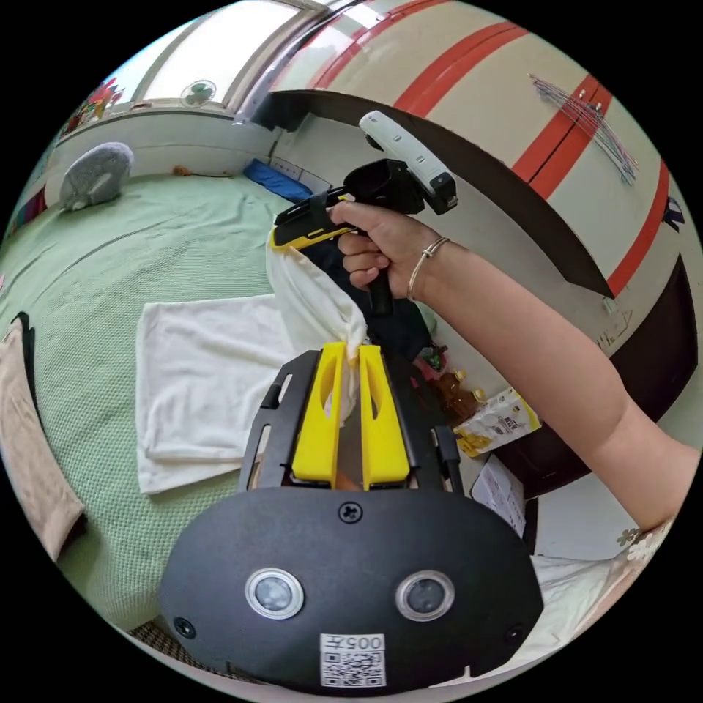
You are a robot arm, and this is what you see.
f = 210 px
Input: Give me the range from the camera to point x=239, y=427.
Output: 26.6 centimetres
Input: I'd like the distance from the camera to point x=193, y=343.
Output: 29.4 centimetres
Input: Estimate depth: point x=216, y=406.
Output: 26.4 centimetres
